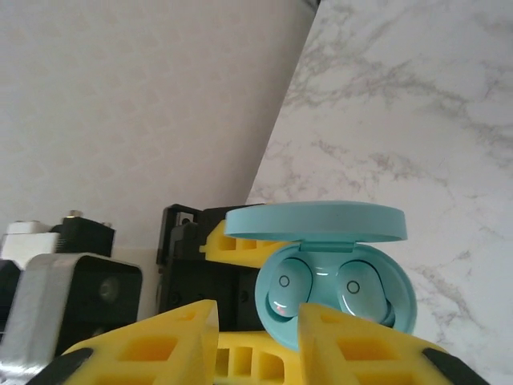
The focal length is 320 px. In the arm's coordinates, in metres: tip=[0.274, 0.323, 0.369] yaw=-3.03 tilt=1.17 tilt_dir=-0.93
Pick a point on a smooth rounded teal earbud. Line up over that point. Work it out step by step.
Smooth rounded teal earbud: at (291, 282)
Where the gripper would land: right of the picture
Gap right in the picture ≈ -0.007 m
Gap up in the picture ≈ 0.013 m
Picture right, in the arm's axes = (cos(yaw), sin(yaw)) = (cos(-3.03), sin(-3.03)) = (-0.994, -0.111)
Picture up, in the arm's axes = (-sin(yaw), cos(yaw)) = (0.111, -0.994)
Move = gap right * picture right + gap up * picture up = -0.007 * (-0.994, -0.111) + 0.013 * (0.111, -0.994) = (0.008, -0.012) m
New position = tip + move = (0.274, 0.323) + (0.008, -0.012) = (0.282, 0.311) m
Distance to move = sqrt(0.008^2 + (-0.012)^2) = 0.014 m
Lined up before moving (within 0.02 m)? 0.014 < 0.02, so yes
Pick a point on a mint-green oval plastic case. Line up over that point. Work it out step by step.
Mint-green oval plastic case: at (326, 232)
Where the gripper would land: right of the picture
Gap right in the picture ≈ 0.027 m (as if seen from straight overhead; perspective puts the point's pixel left of the landing spot)
Gap up in the picture ≈ 0.019 m
Picture right, in the arm's axes = (cos(yaw), sin(yaw)) = (cos(-3.03), sin(-3.03)) = (-0.994, -0.111)
Picture up, in the arm's axes = (-sin(yaw), cos(yaw)) = (0.111, -0.994)
Move = gap right * picture right + gap up * picture up = 0.027 * (-0.994, -0.111) + 0.019 * (0.111, -0.994) = (-0.025, -0.022) m
New position = tip + move = (0.274, 0.323) + (-0.025, -0.022) = (0.249, 0.301) m
Distance to move = sqrt((-0.025)^2 + (-0.022)^2) = 0.033 m
Lined up before moving (within 0.02 m)? 0.033 >= 0.02, so no
